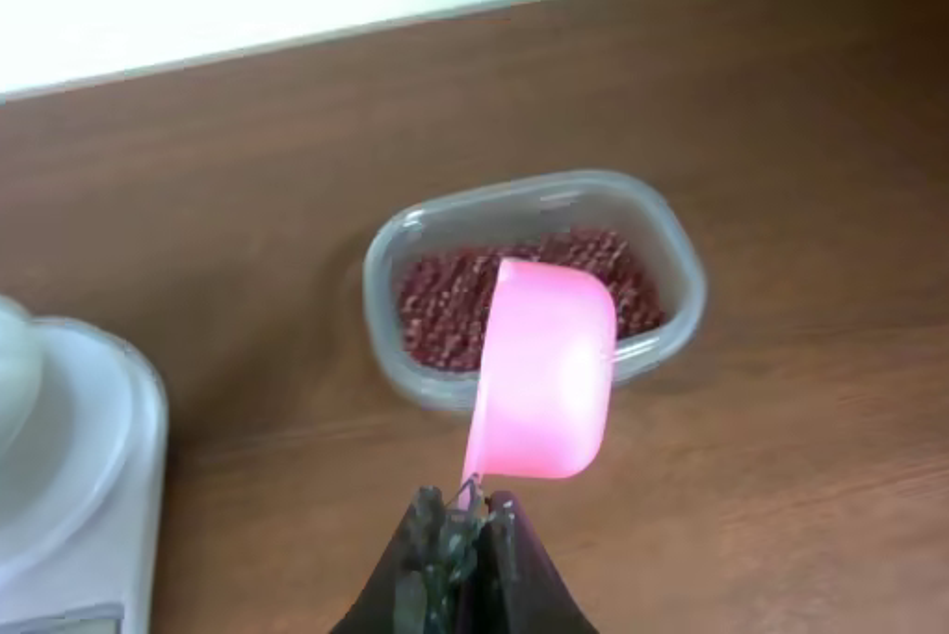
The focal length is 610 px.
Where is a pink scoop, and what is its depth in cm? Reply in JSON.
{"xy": [537, 432], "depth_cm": 10.5}
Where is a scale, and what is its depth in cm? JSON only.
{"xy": [25, 560], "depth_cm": 27.0}
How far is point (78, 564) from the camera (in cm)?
27.7
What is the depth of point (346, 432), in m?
0.333
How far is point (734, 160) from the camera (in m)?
0.437
